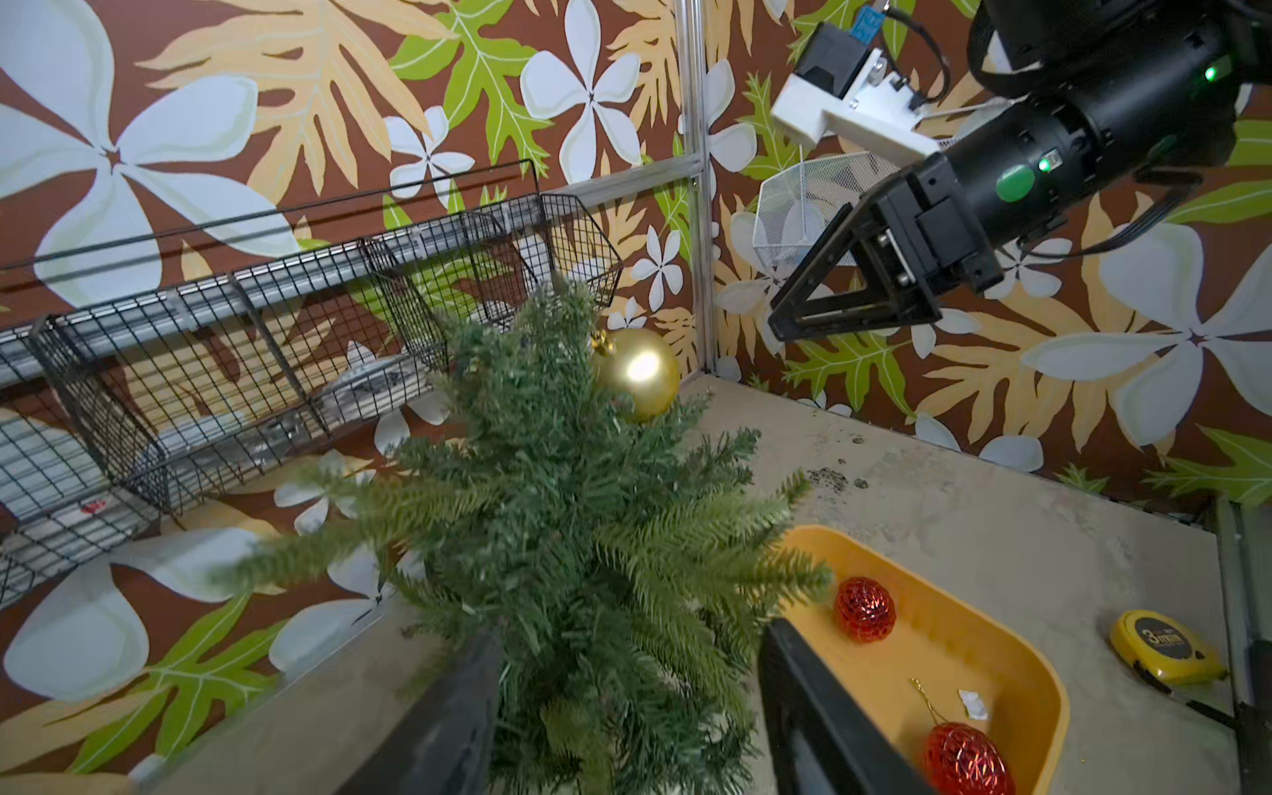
Left/right direction to push the gold ornament seen at column 633, row 357 to the red ball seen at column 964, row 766: right.
Pushing the red ornament seen at column 863, row 603 to the gold ornament seen at column 633, row 357 moves it, in depth from the camera, closer
With respect to the red ornament seen at column 863, row 603, the gold ornament seen at column 633, row 357 is positioned to the left in the frame.
The vertical direction in the picture that takes the red ball to the red ornament seen at column 863, row 603 is up.
In this shot, the vertical image direction of the red ball with respect to the gold ornament seen at column 633, row 357 is down.
